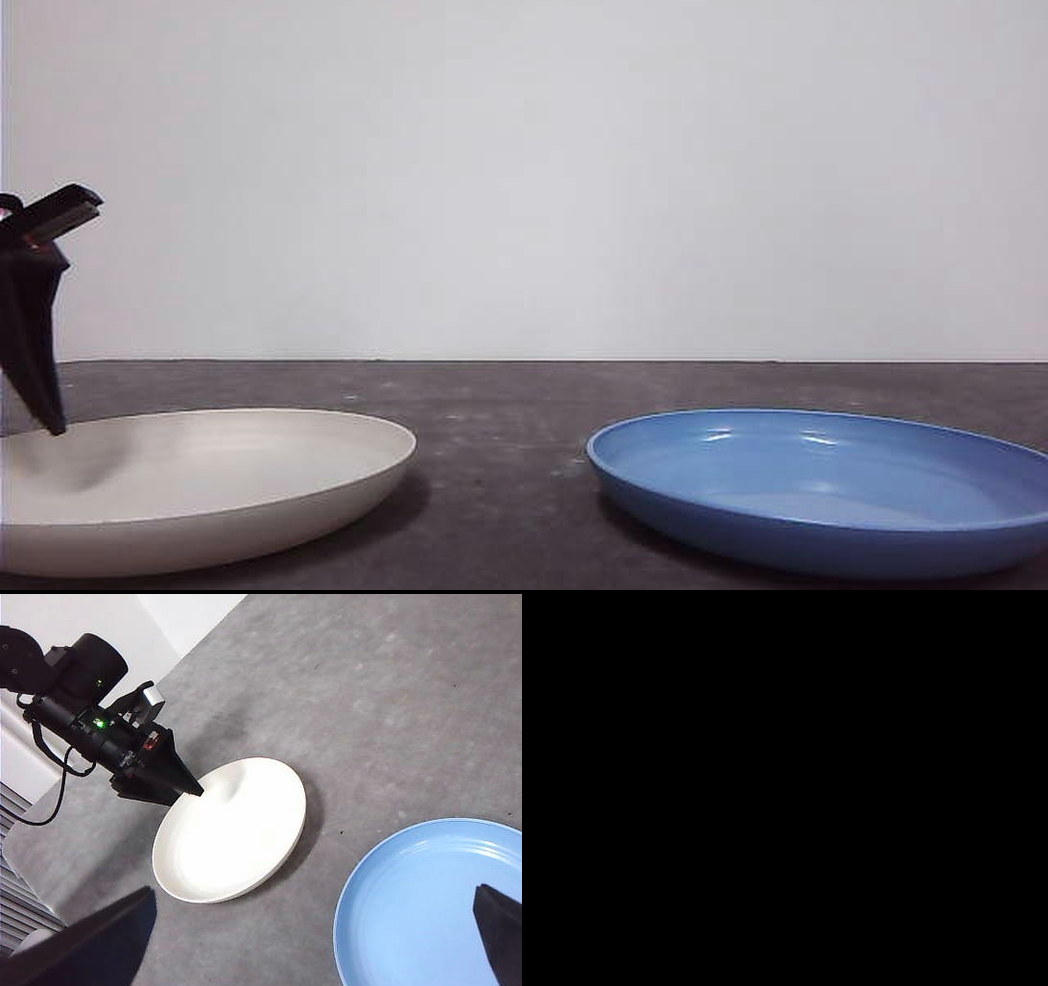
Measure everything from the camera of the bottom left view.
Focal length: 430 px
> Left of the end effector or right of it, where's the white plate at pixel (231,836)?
left
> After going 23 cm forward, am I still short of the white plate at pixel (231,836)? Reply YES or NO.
YES
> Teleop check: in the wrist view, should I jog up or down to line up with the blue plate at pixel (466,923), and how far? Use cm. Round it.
16 cm down
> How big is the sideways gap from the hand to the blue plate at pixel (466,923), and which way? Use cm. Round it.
12 cm right
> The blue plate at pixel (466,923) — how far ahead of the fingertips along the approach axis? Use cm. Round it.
19 cm
